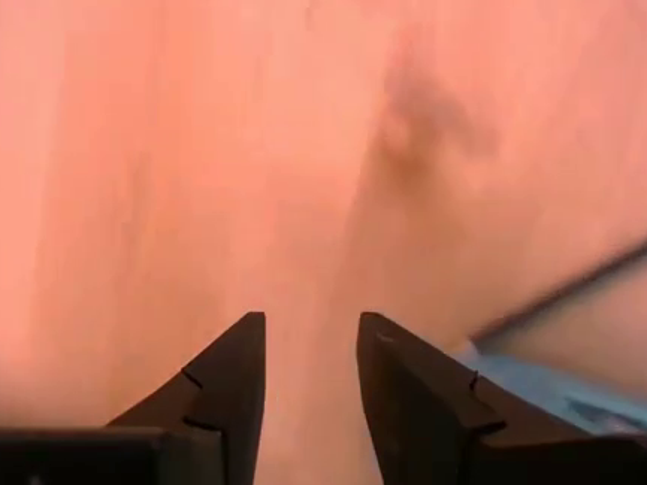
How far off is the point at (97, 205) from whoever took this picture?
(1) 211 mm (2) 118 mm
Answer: (1) 211 mm
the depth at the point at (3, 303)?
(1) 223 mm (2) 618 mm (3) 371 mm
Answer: (1) 223 mm
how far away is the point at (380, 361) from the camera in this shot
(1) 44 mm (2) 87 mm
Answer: (2) 87 mm
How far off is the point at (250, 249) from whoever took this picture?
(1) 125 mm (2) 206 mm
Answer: (2) 206 mm
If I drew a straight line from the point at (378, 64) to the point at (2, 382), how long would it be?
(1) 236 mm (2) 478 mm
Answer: (1) 236 mm
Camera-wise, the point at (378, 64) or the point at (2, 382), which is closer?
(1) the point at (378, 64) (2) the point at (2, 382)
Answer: (1) the point at (378, 64)
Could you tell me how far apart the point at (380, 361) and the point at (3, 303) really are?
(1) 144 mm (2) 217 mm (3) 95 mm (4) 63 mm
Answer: (2) 217 mm
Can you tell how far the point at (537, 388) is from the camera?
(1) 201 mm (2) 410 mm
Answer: (1) 201 mm
